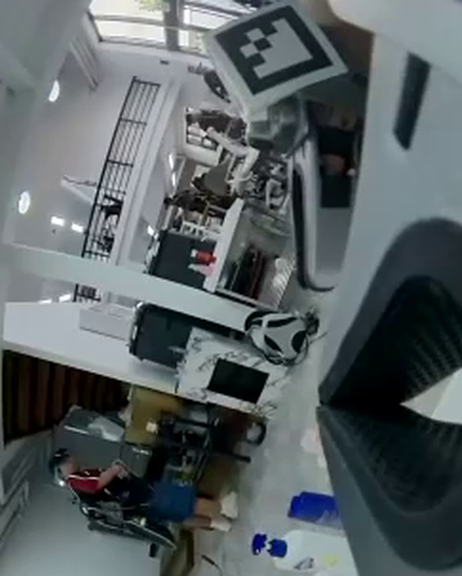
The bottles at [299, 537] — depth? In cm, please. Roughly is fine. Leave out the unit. 34
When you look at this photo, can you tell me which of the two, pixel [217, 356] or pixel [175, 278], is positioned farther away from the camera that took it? pixel [175, 278]
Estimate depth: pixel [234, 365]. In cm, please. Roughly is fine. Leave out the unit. 212
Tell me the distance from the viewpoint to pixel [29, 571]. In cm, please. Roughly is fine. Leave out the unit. 174
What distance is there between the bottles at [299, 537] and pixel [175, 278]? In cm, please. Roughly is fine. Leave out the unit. 255
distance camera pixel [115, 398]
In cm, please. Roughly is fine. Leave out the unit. 431
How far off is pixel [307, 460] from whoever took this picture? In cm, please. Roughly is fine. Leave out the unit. 148
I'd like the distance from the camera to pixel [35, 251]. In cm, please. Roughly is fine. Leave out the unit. 227
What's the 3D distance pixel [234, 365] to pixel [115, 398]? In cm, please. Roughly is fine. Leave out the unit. 321
